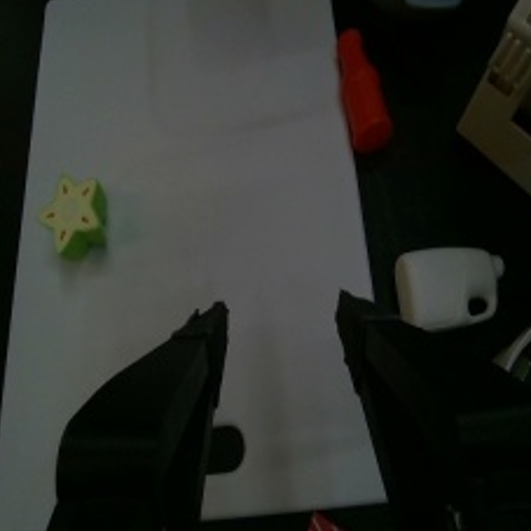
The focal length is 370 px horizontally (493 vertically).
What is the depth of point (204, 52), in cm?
31.7
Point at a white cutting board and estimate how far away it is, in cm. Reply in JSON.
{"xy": [204, 108], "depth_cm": 30.2}
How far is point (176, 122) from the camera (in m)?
0.301
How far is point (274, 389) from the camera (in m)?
0.237
